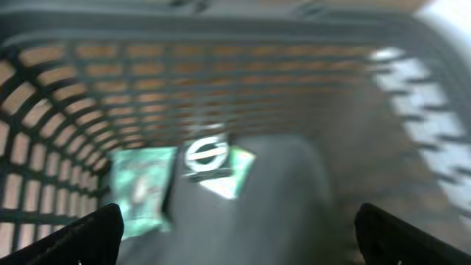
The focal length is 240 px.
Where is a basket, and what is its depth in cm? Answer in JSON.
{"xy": [125, 72], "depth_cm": 21.7}
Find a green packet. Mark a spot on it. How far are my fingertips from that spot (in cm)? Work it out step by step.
Where the fingertips would meet: at (234, 217), depth ≈ 9.5 cm
Green packet: at (141, 168), depth ≈ 33.0 cm
Forward = object depth - fingertip depth = 33.0 - 9.5 = 23.5 cm
Right of the fingertips ≈ -13.1 cm
Down from the fingertips ≈ 1.6 cm
Total distance = √(forward² + right² + down²) = √(23.5² + (-13.1)² + 1.6²) = 27.0 cm
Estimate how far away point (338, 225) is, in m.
0.378
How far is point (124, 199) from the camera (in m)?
0.307
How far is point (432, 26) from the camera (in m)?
0.236
